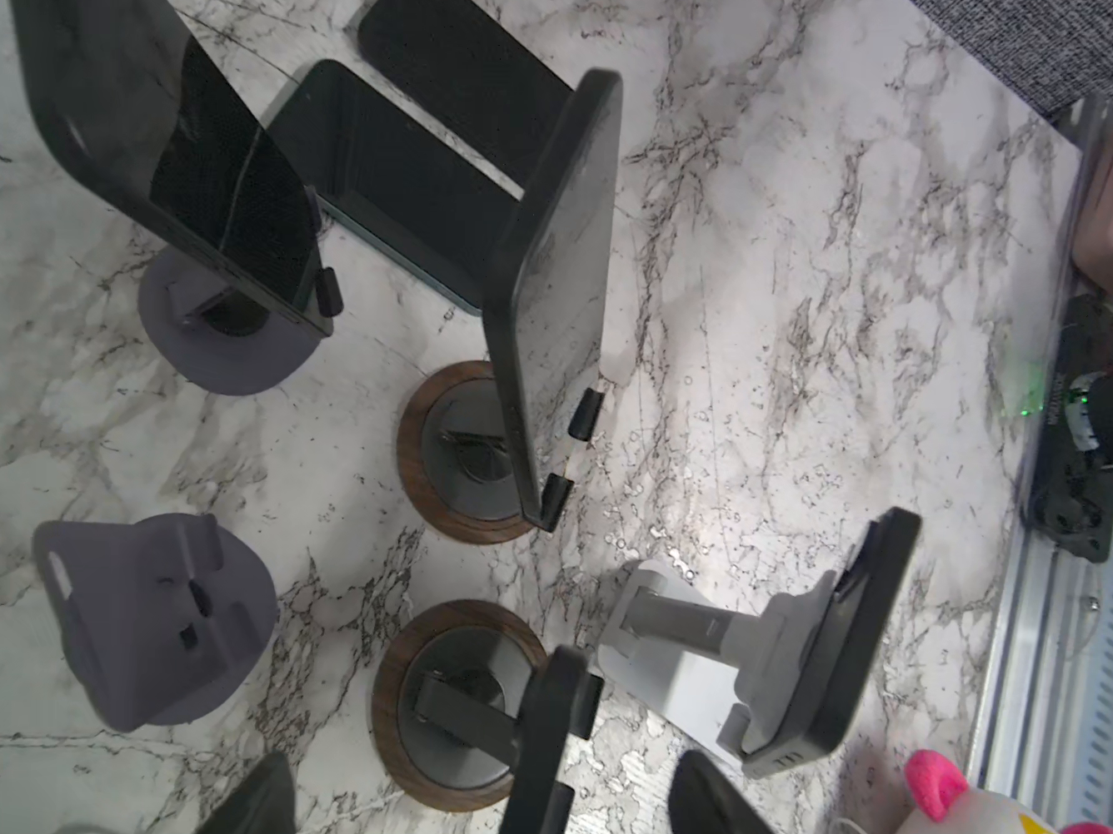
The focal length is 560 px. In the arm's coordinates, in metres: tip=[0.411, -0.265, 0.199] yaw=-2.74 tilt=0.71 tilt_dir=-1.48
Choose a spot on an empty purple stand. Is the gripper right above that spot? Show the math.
Empty purple stand: at (159, 621)
Going straight down, the gripper lands at: (372, 657)
Offset right in the image: about -0.078 m
Offset up in the image: about 0.021 m
Image right, in the arm's axes = (cos(yaw), sin(yaw)) = (cos(-2.74), sin(-2.74)) = (-0.920, -0.391)
Image up, in the arm's axes = (-sin(yaw), cos(yaw)) = (0.391, -0.920)
Move = offset right * image right + offset up * image up = -0.078 * (-0.920, -0.391) + 0.021 * (0.391, -0.920) = (0.080, 0.011) m
New position = tip + move = (0.411, -0.265) + (0.080, 0.011) = (0.491, -0.254) m
Distance to move = sqrt(0.080^2 + 0.011^2) = 0.081 m
Lined up (within 0.02 m)? 0.081 >= 0.02, so no
